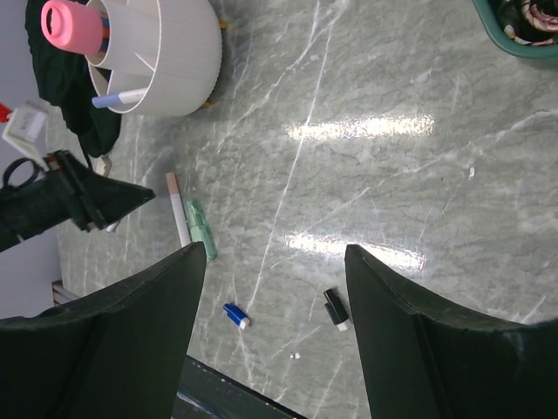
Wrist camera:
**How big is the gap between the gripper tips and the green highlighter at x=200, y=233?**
Close to 0.310 m.

